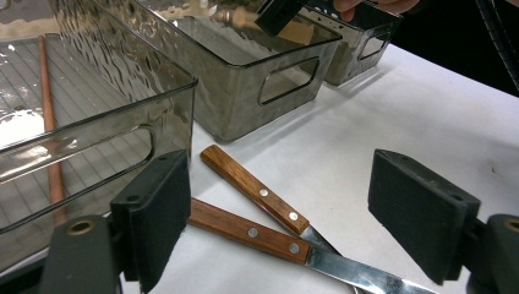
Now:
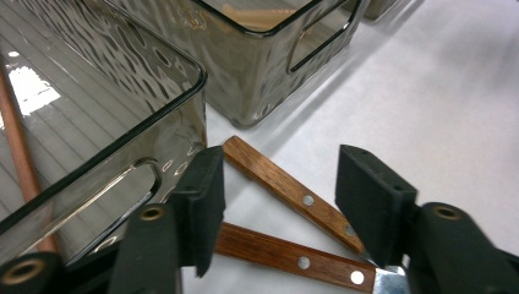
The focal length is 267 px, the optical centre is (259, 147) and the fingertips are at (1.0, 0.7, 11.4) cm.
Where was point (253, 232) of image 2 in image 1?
[217, 208]
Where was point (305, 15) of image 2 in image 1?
[271, 62]
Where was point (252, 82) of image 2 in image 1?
[230, 103]
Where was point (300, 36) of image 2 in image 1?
[267, 76]
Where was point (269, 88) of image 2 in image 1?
[244, 112]
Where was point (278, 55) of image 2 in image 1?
[250, 87]
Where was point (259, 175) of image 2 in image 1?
[228, 171]
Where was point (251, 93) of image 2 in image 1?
[230, 113]
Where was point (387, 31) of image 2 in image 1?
[346, 95]
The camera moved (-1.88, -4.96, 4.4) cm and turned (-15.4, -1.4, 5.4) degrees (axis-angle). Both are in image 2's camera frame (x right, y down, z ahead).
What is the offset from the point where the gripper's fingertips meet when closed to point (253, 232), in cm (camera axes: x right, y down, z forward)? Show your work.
Match in image 1: (217, 208)
Lens distortion: small
With the camera's turn undone = (217, 208) rotated by (15.4, 1.4, -5.4) degrees = (227, 138)
Parallax in y = 138 − 232 = -94 px
Pixels from centre = 138 − 147 = -9 px
Depth = (focal length × move down − pixels from centre × move ahead) ÷ parallax = (267 × (-4.96) − (-9) × 4.4) ÷ (-94) = (-1324.32 − (-39.6)) ÷ (-94) = -1284.72 ÷ (-94) = 13.7 cm
Right of the camera = (x − centre x) × depth ÷ focal length = (253 − 259) × 13.7 ÷ 267 = -0.3 cm
Down from the camera = (y − centre y) × depth ÷ focal length = (232 − 147) × 13.7 ÷ 267 = 4.4 cm
Offset = (right, down, depth) − fingertips = (-0.3, 4.4, 13.7) − (1.0, 0.7, 11.4) = (-1.3, 3.7, 2.3) cm
Would closing now pinch that exact spot? no
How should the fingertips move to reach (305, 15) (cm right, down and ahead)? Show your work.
Match in image 1: (271, 62)
Lens distortion: small
With the camera's turn undone = (271, 62) rotated by (15.4, 1.4, -5.4) degrees = (267, -28)
Parallax in y = -28 − 15 = -43 px
Pixels from centre = -28 − 147 = -175 px
Depth = (focal length × move down − pixels from centre × move ahead) ÷ parallax = (267 × (-4.96) − (-175) × 4.4) ÷ (-43) = (-1324.32 − (-770)) ÷ (-43) = -554.32 ÷ (-43) = 12.9 cm
Right of the camera = (x − centre x) × depth ÷ focal length = (305 − 259) × 12.9 ÷ 267 = 2.2 cm
Down from the camera = (y − centre y) × depth ÷ focal length = (15 − 147) × 12.9 ÷ 267 = -6.4 cm
Offset = (right, down, depth) − fingertips = (2.2, -6.4, 12.9) − (1.0, 0.7, 11.4) = (1.2, -7.1, 1.5) cm
Would closing now pinch that exact spot? no
